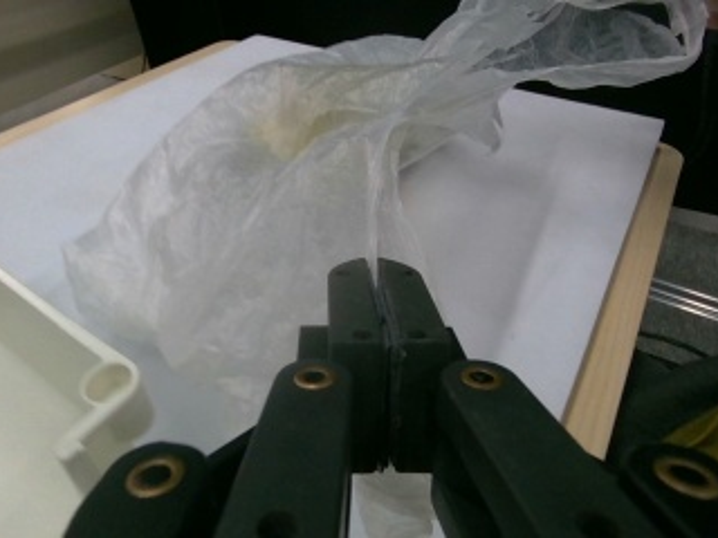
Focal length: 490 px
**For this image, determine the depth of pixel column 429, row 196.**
around 15.1 inches

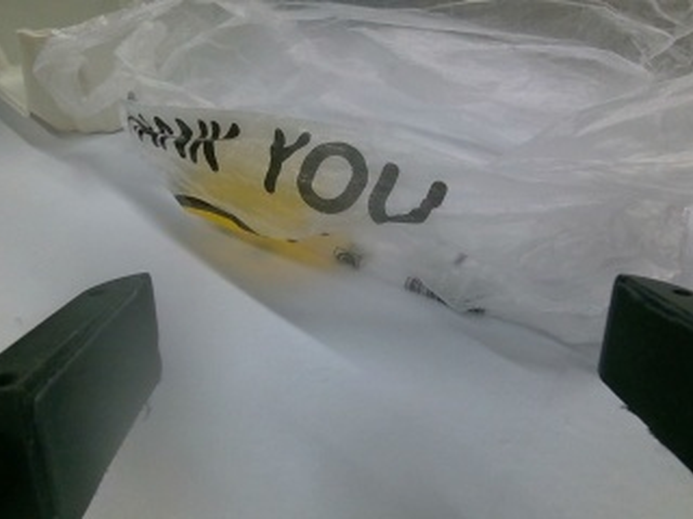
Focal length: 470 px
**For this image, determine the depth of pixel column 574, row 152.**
around 6.4 inches

